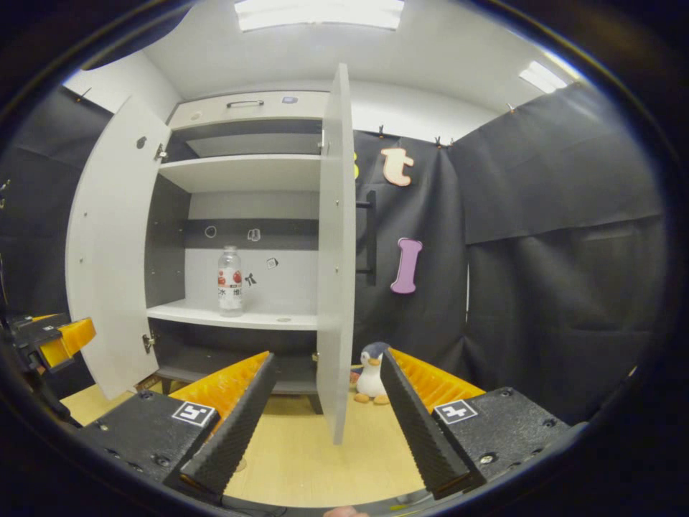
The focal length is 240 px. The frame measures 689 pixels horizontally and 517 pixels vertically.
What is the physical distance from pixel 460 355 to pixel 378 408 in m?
0.764

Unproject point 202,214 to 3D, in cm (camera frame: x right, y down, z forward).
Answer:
(-51.1, -18.8, 70.8)

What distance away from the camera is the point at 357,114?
3.828 feet

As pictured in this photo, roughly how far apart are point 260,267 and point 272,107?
1.968 feet

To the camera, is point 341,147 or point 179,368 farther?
point 179,368

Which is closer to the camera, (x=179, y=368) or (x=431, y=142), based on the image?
(x=179, y=368)

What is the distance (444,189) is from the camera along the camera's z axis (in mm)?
1165

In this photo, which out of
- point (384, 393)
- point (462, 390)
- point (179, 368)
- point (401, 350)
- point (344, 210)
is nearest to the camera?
point (462, 390)

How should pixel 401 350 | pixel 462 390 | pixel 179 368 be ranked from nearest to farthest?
pixel 462 390, pixel 179 368, pixel 401 350

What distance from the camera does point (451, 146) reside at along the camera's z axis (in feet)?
3.791

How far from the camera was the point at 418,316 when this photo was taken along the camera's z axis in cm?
111.9

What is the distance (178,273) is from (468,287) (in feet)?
4.459

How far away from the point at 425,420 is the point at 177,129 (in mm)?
800

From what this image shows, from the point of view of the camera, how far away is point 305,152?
758 mm

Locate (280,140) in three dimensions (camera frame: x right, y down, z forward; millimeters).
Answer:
(-197, -441, 640)

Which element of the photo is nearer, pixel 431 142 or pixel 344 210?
pixel 344 210

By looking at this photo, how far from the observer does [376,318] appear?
108.8cm

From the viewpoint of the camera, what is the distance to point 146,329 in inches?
16.13

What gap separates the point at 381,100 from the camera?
3.970 feet

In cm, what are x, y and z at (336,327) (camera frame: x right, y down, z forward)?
(-0.9, 11.0, 31.1)

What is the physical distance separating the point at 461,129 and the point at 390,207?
1005mm

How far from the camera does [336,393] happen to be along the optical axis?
0.284 m

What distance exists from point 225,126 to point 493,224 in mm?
1178
